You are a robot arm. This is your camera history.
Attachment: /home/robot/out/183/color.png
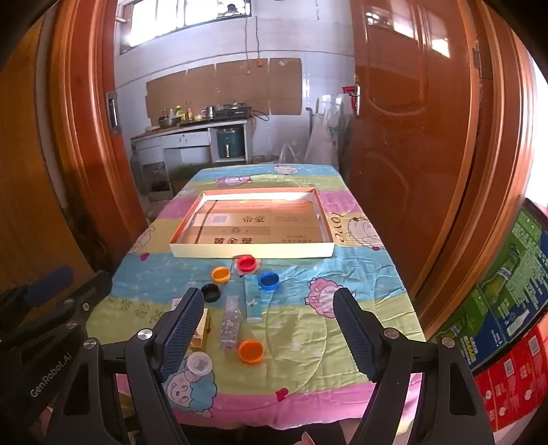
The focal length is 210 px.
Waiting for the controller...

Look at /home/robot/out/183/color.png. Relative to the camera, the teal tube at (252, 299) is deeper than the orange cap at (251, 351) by 0.063 metres.
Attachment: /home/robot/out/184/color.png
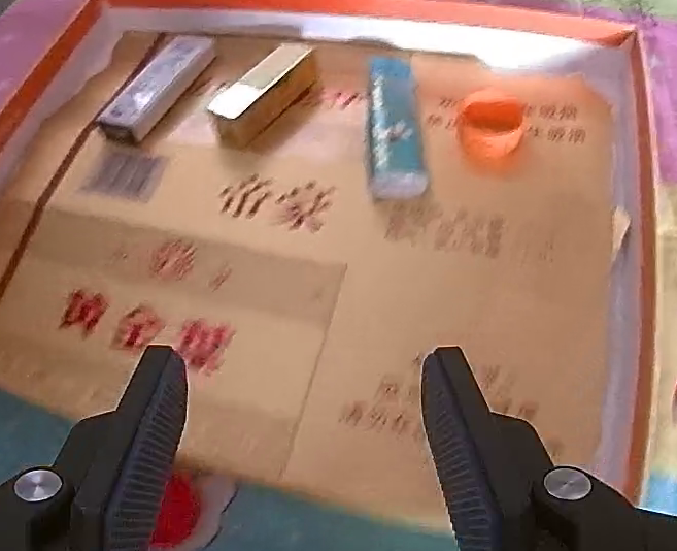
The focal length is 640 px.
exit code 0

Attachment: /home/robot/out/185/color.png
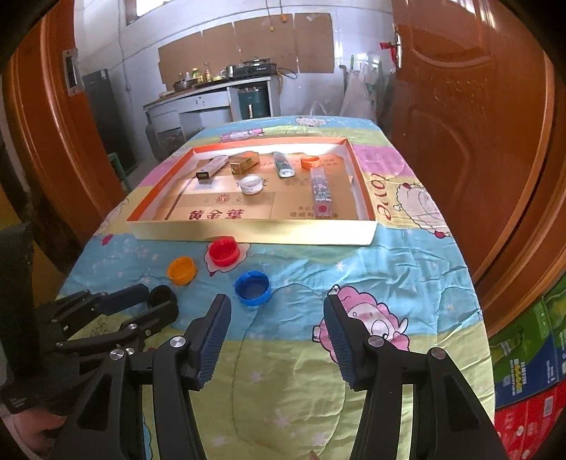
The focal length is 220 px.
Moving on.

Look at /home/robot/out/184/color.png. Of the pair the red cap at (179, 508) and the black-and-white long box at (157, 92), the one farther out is the black-and-white long box.
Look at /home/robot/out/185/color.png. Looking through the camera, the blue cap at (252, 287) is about 0.188 metres away.
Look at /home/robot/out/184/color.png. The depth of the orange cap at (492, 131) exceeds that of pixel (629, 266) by 0.048 metres.
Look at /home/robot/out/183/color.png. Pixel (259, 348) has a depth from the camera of 0.229 metres.
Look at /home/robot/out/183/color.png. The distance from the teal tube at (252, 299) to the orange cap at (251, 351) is 0.081 metres.
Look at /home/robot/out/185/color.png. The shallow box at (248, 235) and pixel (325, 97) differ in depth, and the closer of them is the shallow box at (248, 235).
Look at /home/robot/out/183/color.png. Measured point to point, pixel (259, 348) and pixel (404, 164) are 0.745 metres apart.
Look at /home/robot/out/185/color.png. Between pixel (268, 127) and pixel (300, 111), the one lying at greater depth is pixel (300, 111).
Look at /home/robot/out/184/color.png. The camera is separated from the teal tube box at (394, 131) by 0.262 metres.
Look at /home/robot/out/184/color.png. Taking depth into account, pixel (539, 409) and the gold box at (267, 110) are 0.176 metres apart.
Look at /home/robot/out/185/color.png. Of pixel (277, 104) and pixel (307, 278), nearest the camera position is pixel (307, 278).
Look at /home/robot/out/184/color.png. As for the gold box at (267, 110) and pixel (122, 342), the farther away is the gold box at (267, 110).
